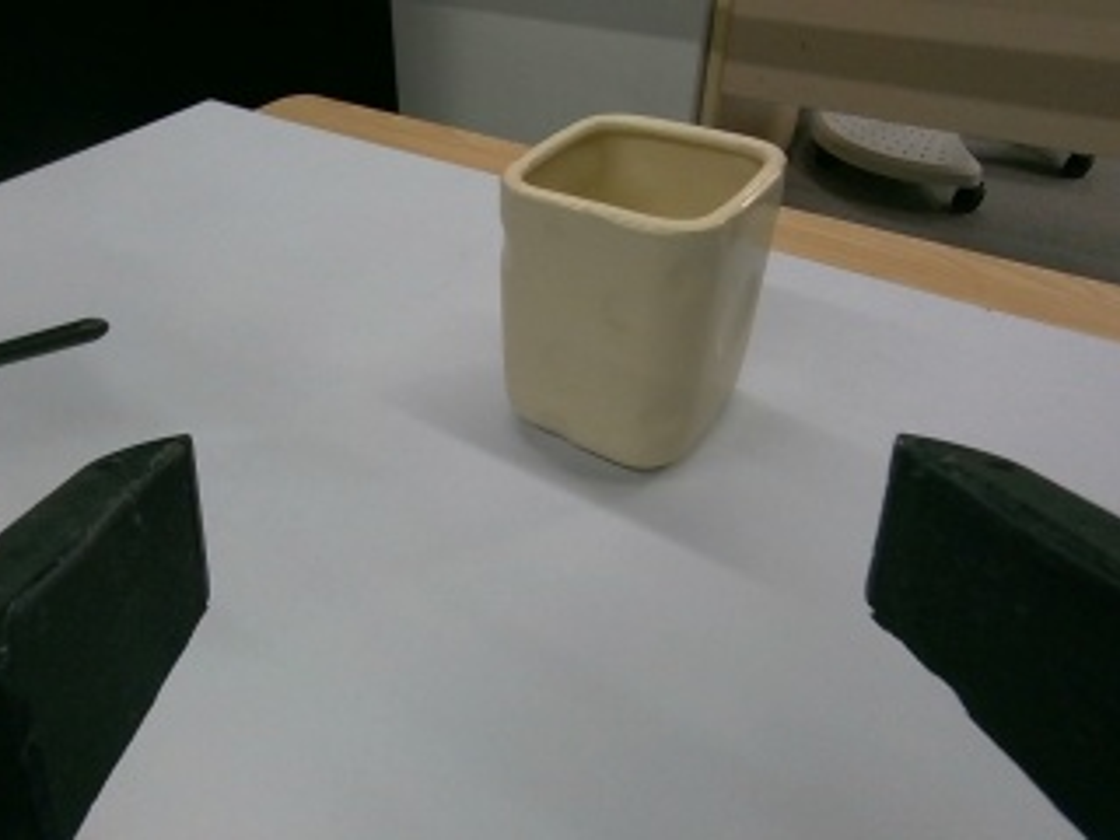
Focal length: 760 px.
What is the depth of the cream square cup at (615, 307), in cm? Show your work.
Actual size ≈ 12.6 cm
Endpoints: (586, 447), (655, 121)
Size in pixels = √((655 - 586)² + (447 - 121)²) = 333 px
Depth = focal length · actual size / size in pixels = 760 · 12.6 / 333 = 28.8 cm
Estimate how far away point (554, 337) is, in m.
0.27
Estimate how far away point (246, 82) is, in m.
1.37
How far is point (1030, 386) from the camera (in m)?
0.32
